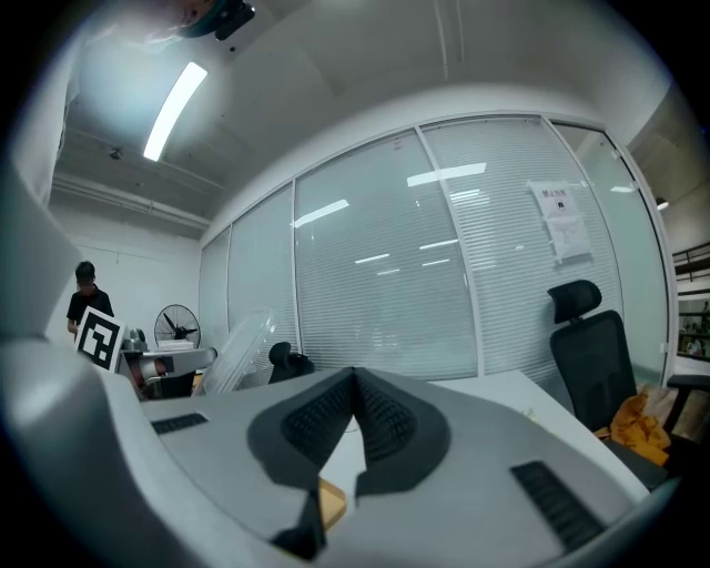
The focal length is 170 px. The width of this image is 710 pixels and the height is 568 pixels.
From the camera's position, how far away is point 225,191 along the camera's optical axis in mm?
2006

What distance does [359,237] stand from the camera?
1.011 m

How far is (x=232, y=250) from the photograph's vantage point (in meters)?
1.634

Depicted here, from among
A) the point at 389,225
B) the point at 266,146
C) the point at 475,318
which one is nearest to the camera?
the point at 475,318

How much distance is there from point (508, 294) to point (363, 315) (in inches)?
30.66

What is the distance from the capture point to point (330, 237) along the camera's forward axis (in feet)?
3.604

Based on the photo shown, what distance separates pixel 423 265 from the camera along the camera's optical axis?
2.777 feet

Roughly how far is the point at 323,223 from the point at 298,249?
265 millimetres

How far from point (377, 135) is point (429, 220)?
834mm

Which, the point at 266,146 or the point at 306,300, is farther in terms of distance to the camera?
the point at 266,146

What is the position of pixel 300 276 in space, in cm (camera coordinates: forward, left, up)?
(116.5, 41.3, 4.8)

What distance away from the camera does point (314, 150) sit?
1.300m

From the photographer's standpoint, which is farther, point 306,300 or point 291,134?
point 291,134

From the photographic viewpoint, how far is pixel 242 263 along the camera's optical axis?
150.3cm

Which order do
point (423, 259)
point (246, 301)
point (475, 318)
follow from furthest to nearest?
point (246, 301), point (423, 259), point (475, 318)

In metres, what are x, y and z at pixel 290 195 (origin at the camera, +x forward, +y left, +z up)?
(1.327, 0.598, 0.778)

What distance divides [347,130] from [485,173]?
1.194m

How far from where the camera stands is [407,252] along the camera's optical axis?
887mm

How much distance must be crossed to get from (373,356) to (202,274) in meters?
2.737

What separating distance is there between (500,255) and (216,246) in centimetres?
290.1

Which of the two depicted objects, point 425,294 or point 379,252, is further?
point 379,252

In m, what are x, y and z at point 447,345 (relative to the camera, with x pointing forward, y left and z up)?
(0.753, -0.452, -0.312)

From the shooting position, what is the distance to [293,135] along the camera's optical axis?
1.493 meters
